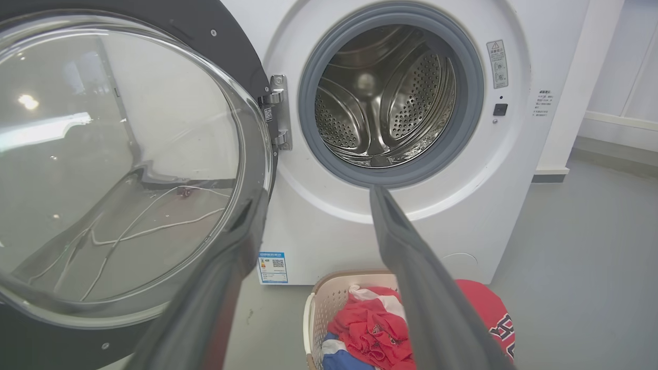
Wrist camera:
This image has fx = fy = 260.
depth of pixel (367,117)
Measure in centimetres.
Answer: 86.1 centimetres
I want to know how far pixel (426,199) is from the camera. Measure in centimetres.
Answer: 56.8 centimetres
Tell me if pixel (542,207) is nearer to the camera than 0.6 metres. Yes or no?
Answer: No
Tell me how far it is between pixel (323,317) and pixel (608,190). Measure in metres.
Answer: 1.411 metres
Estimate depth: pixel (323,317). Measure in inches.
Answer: 21.7 inches
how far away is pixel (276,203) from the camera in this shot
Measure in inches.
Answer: 22.1 inches
